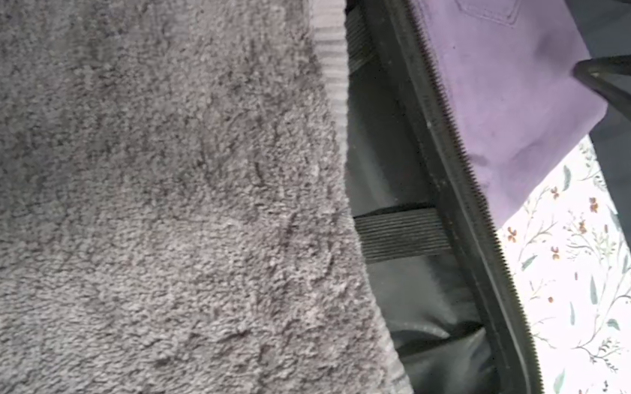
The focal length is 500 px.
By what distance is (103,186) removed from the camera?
185mm

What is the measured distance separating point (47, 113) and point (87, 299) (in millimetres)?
59

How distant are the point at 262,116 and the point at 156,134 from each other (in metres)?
0.04

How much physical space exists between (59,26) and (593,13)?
1.773ft

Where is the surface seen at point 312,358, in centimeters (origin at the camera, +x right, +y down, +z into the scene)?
(0.0, 6.1, 20.0)

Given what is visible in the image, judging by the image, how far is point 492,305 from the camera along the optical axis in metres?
0.23

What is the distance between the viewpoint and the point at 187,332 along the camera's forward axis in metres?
0.18

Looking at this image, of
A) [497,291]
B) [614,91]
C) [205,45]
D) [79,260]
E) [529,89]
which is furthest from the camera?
[529,89]

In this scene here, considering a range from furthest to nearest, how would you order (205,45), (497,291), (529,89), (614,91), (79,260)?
(529,89) > (614,91) > (497,291) > (205,45) > (79,260)

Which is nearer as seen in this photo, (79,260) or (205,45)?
(79,260)

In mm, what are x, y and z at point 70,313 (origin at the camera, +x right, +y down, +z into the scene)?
(-78, 36, 176)

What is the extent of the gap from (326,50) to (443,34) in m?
0.17

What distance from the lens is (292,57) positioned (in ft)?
0.73

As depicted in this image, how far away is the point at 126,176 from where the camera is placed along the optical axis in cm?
18.7

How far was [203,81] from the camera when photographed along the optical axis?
0.660 ft

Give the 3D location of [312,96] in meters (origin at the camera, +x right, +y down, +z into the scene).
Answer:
(0.000, -0.039, 0.220)

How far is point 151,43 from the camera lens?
0.19m

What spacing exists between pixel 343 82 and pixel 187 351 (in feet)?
0.41

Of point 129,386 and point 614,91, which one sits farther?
point 614,91

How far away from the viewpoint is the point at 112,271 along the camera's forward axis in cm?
18.1

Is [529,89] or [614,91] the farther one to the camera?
[529,89]

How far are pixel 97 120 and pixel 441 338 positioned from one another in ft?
0.57

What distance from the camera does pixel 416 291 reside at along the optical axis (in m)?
0.24
